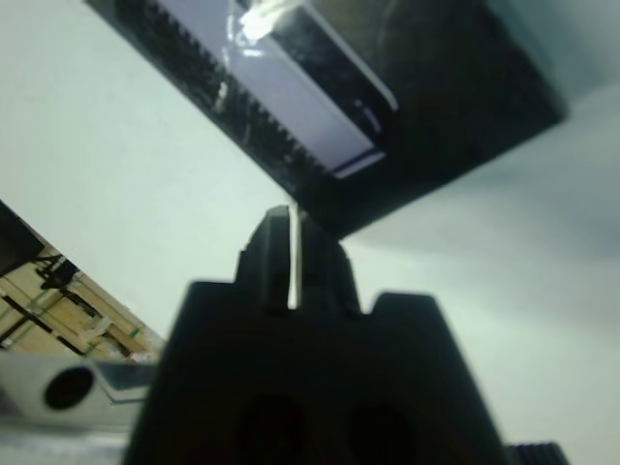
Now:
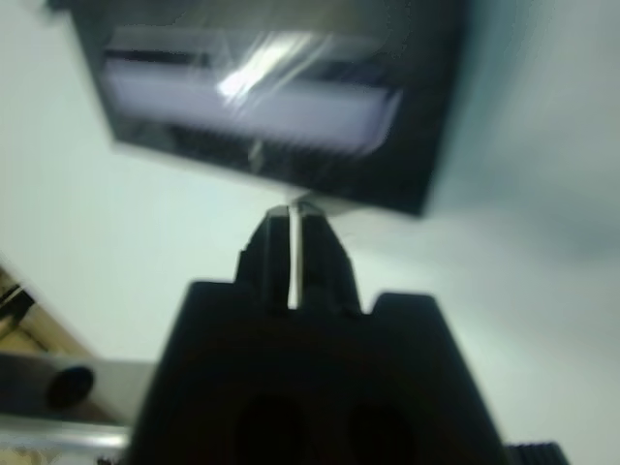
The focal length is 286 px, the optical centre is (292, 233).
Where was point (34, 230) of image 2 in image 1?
[42, 176]
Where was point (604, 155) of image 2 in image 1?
out of view
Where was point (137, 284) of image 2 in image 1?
[155, 226]
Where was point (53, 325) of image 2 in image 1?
[100, 288]
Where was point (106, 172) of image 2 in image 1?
[88, 65]
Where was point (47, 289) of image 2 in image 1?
[75, 245]
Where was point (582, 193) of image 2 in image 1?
out of view
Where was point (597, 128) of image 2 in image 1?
out of view
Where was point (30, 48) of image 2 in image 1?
out of view
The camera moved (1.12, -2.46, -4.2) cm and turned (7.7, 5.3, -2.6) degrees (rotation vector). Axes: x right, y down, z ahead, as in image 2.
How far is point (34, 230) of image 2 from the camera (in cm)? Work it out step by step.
Match in image 1: (42, 176)
Lens distortion: small
Corrected for the turn = (42, 176) rotated by (-7.7, -5.3, 2.6) degrees = (0, 199)
Disparity in x = 0 - 34 = -34 px
Pixels from centre = 0 - 292 = -292 px
Depth = (focal length × move right - pixels from centre × move ahead) / disparity = (286 × 1.12 - (-292) × (-4.2)) / (-34) = (320.32 - 1226.4) / (-34) = -906.08 / (-34) = 26.6 cm
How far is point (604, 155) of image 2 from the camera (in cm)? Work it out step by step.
Match in image 1: out of view, so can't triangulate
Depth ≈ 6.7 cm
